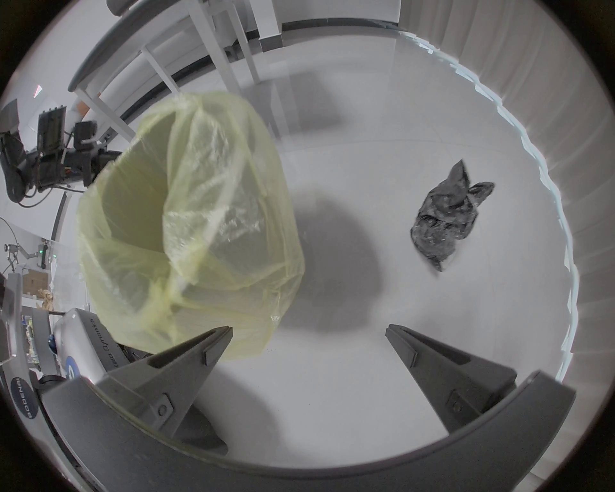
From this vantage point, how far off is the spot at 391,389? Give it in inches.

9.2 inches

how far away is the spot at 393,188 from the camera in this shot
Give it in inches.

12.5 inches

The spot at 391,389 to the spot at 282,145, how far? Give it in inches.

23.4 inches

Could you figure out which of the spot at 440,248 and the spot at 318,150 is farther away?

The spot at 318,150

